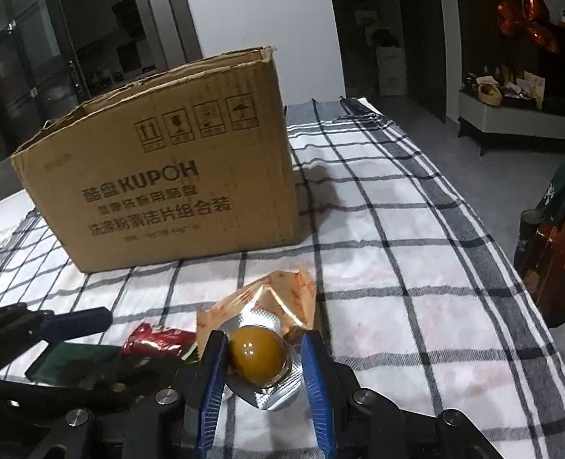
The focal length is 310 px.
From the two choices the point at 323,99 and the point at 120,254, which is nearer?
the point at 120,254

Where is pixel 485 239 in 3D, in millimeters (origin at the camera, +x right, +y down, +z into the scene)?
(172, 5, 218)

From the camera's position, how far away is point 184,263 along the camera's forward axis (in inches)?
10.27

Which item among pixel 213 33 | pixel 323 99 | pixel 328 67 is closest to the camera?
pixel 213 33

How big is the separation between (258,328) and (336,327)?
0.273 ft

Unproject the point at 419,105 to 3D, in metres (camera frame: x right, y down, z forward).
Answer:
(1.427, -1.310, 2.777)

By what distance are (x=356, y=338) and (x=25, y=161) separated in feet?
0.940

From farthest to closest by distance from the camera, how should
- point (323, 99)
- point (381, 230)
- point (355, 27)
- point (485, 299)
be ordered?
1. point (355, 27)
2. point (323, 99)
3. point (381, 230)
4. point (485, 299)

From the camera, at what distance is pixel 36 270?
0.302 m

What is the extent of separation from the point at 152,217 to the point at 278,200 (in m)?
0.100

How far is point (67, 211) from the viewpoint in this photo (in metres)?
0.217

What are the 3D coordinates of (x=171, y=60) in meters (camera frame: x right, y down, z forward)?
(-0.544, -0.874, 1.311)

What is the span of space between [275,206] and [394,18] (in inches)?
139.98

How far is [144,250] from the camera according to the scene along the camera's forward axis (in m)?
0.251

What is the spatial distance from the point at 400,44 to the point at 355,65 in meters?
0.594

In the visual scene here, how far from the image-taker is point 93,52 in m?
2.739

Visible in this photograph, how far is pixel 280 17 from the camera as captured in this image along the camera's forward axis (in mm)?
1069

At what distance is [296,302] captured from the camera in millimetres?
167

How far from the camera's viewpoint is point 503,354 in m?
0.142

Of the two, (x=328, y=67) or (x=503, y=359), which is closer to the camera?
(x=503, y=359)

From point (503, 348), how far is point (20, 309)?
317 mm

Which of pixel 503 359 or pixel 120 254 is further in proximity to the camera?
pixel 120 254

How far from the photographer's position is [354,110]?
521mm
